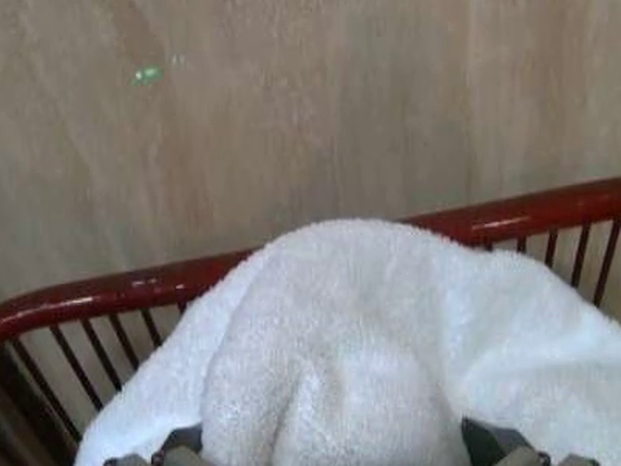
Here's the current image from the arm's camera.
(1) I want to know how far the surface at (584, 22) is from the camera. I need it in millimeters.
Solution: 260 millimeters
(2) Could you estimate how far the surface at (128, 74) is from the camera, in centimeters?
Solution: 26.6 centimeters
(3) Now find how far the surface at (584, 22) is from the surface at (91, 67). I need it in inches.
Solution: 10.1 inches
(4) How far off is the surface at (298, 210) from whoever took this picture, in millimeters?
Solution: 312 millimeters
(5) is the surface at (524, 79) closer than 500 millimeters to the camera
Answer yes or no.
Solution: yes
